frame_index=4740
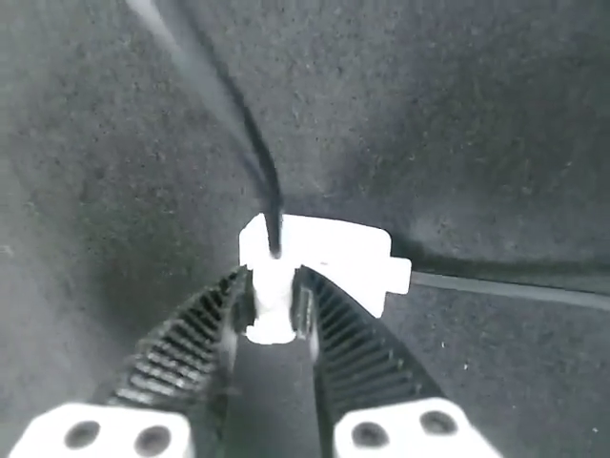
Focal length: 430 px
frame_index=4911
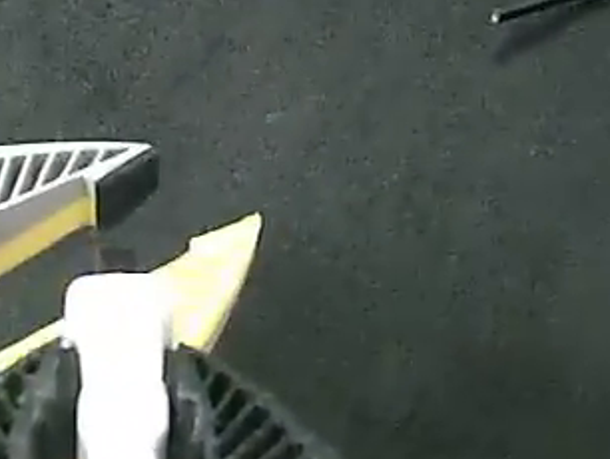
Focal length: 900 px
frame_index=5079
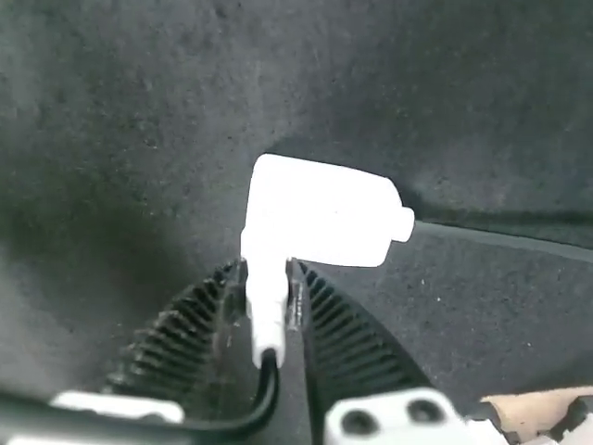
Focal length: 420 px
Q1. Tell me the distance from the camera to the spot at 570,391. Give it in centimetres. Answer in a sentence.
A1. The camera depth at the spot at 570,391 is 19.0 centimetres.

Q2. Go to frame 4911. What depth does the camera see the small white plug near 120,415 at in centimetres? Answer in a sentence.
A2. The z-distance from the camera to the small white plug near 120,415 is 11.9 centimetres.

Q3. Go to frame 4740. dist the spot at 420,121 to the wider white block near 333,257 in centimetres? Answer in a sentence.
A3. Going straight from the spot at 420,121 to the wider white block near 333,257 covers 5.0 centimetres.

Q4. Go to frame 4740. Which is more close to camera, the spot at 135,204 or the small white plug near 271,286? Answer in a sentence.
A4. Between the spot at 135,204 and the small white plug near 271,286, the one that comes first in depth is the small white plug near 271,286.

